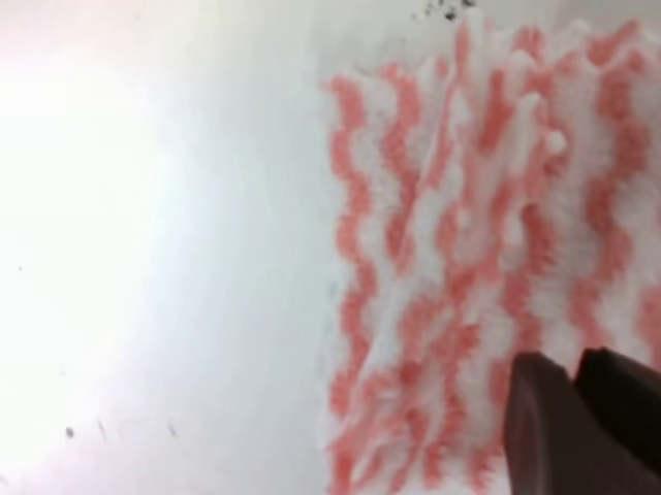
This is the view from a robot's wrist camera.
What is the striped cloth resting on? The striped cloth is lying on the white surface.
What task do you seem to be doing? Handling a cloth, perhaps folding or flattening it.
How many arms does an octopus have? An octopus has eight arms.
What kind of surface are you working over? I'm working over a smooth, white surface that looks like a tabletop.
If I'm looking through this camera, how far away is the spot at pixel (292, 51)? A rough figure will do. 17 centimeters
Give me the range from the camera to the white table seen at (124, 205). A rough figure will do. 20 centimeters
Find the distance between the spot at pixel (292, 51) and the white table seen at (124, 205). A rough figure will do. 8 centimeters
For this image, determine the depth of the spot at pixel (280, 219). A rough figure will do. 18 centimeters
